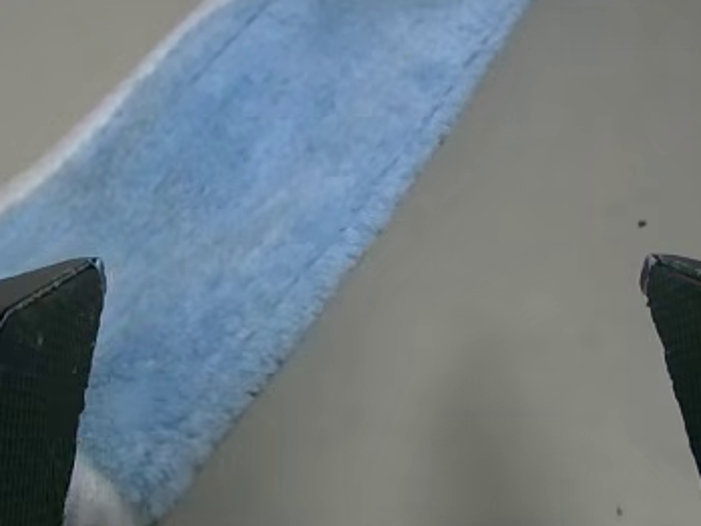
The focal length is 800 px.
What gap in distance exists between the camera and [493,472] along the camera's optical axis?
142mm

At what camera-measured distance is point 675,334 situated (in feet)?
0.327

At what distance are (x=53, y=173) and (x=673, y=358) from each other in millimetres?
161

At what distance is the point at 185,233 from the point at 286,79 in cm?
5.8

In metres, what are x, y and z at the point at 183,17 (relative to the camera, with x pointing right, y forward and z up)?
(-0.053, 0.246, 0.079)

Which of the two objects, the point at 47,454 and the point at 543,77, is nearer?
the point at 47,454

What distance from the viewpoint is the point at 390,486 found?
143mm

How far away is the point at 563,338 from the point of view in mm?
154

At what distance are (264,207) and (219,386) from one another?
0.048 m

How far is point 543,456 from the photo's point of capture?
0.142 meters

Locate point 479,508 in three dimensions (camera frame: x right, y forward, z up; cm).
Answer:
(2.2, 13.8, -4.2)

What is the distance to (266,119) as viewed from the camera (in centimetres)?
20.5

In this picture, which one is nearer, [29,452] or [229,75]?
[29,452]

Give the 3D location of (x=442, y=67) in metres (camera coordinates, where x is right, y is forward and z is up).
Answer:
(0.024, 0.208, 0.052)

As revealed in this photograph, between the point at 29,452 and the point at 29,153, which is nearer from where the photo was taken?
the point at 29,452

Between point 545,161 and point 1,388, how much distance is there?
0.137 metres

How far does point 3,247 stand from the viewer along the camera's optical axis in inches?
7.42

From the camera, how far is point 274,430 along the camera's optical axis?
0.499 ft

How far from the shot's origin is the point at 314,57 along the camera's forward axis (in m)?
0.219

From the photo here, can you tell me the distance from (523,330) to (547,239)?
2.2 centimetres

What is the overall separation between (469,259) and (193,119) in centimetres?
8.6

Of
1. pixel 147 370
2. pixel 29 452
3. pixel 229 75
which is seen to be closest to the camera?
pixel 29 452

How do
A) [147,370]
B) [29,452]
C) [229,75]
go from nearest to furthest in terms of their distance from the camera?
[29,452] → [147,370] → [229,75]
